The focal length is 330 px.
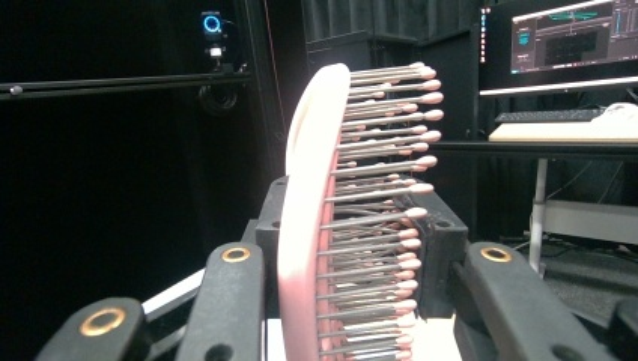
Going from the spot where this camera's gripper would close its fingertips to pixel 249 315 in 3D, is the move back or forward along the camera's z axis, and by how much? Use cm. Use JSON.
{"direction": "back", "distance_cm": 5.7}

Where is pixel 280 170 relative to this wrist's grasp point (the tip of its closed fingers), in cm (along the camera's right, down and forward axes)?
(-17.0, -5.6, 131.9)

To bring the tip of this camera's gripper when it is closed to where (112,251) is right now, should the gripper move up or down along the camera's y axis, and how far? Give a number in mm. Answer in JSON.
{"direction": "down", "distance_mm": 219}

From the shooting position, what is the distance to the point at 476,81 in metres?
1.340

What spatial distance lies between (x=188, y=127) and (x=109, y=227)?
435mm

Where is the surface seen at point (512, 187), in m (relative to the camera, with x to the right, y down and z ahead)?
(0.935, 0.027, 1.558)

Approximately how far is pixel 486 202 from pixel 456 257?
174.8cm

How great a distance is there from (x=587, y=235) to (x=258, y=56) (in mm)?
1525

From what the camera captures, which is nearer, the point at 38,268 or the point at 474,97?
the point at 38,268

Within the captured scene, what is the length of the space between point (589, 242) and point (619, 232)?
37.4cm

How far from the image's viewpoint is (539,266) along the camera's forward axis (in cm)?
140.7

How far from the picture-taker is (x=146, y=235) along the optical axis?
3.722 feet

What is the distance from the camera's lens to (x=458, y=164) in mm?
1582

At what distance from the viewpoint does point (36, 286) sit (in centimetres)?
90.6

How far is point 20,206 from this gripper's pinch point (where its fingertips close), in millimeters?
1095

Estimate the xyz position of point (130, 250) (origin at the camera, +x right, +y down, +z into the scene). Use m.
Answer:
(-0.631, 0.232, 1.094)

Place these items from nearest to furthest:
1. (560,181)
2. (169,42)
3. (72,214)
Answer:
(72,214), (169,42), (560,181)

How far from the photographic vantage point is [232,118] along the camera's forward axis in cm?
134.9

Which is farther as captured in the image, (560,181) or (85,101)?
(560,181)

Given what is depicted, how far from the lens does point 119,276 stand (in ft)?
3.533

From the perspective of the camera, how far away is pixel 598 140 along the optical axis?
824 millimetres

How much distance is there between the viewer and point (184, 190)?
122.7 centimetres

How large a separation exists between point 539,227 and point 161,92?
5.161ft

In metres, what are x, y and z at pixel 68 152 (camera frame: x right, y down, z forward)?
(-0.713, -0.083, 0.927)

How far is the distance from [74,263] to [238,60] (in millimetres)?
892

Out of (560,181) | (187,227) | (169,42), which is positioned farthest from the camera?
(560,181)

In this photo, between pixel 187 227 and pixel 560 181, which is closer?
pixel 187 227
